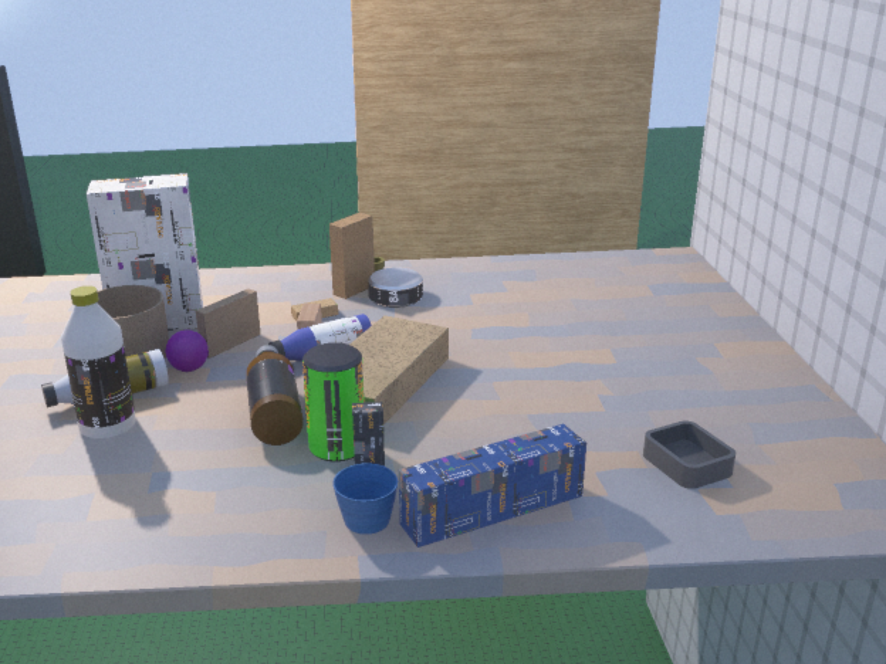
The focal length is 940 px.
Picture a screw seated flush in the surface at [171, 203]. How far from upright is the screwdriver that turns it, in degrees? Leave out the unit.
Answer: 90
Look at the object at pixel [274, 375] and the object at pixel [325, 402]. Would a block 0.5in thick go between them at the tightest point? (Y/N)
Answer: N.
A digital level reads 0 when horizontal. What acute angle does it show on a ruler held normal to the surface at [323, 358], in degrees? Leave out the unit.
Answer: 89
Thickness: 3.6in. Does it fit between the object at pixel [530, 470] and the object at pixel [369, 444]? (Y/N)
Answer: N.
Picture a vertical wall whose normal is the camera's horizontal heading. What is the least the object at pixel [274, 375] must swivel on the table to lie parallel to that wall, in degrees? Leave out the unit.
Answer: 77
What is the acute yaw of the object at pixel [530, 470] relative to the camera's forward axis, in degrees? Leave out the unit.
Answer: 62
